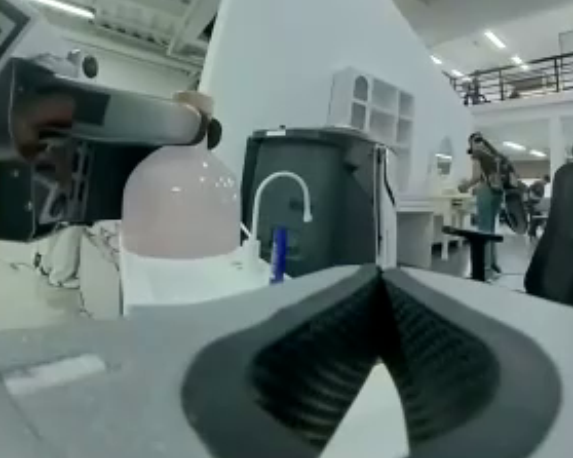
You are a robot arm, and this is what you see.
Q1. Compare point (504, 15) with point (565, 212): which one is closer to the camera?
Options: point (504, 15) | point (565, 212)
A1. point (565, 212)

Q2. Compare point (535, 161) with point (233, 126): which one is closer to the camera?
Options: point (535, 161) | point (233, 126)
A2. point (233, 126)

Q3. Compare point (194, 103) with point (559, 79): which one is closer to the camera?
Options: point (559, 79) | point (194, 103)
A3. point (194, 103)

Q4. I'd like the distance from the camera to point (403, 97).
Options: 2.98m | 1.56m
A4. 2.98m

